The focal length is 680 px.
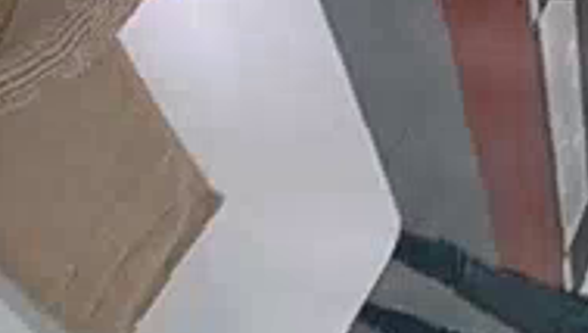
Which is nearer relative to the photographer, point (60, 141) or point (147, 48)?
point (60, 141)

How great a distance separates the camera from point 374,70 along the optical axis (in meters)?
2.437

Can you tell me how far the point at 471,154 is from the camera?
3394 mm

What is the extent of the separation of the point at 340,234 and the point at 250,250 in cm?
16.2

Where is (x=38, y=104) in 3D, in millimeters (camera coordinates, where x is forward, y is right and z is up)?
(414, -164, 40)

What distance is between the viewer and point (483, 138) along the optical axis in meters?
3.462

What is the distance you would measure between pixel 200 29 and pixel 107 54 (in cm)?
10.0

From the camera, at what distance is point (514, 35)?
3.433m

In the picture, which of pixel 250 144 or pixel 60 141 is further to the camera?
pixel 250 144

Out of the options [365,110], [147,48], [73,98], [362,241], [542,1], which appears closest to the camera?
[73,98]

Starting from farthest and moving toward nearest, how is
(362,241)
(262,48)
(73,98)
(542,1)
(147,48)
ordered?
1. (542,1)
2. (362,241)
3. (262,48)
4. (147,48)
5. (73,98)

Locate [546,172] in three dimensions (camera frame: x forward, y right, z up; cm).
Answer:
(426.9, 148.1, -2.3)

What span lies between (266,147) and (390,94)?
6.573 feet

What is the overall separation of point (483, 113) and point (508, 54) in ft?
1.092

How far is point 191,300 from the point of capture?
59.7 centimetres

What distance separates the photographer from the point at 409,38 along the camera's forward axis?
8.574 feet

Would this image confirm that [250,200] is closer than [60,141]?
No

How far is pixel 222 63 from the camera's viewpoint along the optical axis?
0.557 meters

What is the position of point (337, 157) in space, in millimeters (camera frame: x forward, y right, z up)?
(741, 44, 12)

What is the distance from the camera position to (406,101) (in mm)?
2699

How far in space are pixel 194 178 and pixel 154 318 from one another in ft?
0.404

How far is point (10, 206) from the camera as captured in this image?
41.1cm

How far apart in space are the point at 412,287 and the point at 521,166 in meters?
1.198
